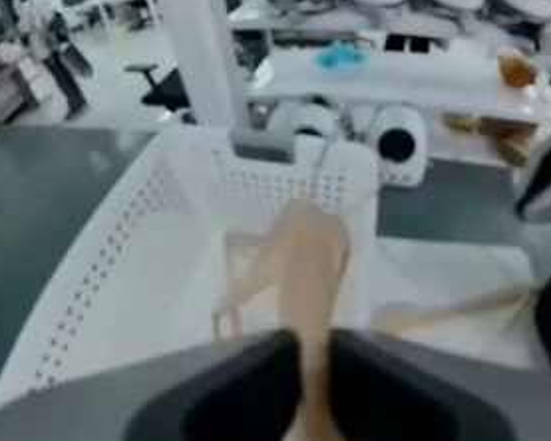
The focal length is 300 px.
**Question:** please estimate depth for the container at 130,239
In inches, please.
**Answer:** 12.6 inches

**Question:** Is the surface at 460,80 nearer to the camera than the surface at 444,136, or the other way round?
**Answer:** the surface at 460,80

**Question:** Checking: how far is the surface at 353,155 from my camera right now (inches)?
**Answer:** 11.6 inches

